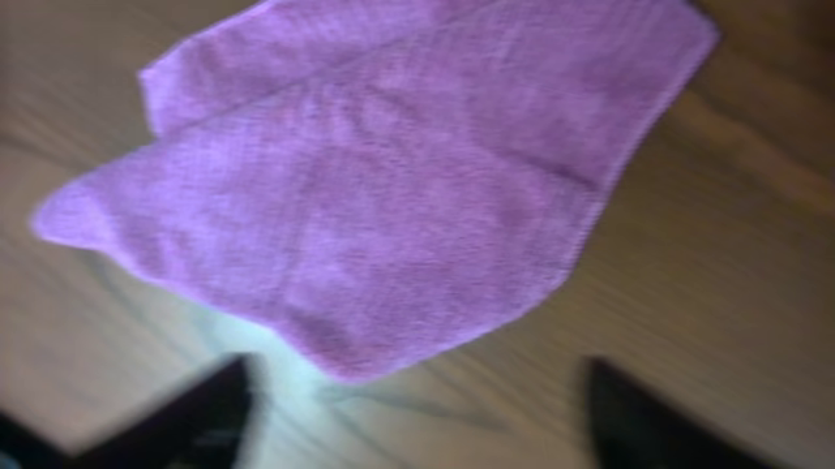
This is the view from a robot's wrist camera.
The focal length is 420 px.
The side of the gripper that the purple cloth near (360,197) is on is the left.
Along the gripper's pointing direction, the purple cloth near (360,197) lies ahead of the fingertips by 145 mm.
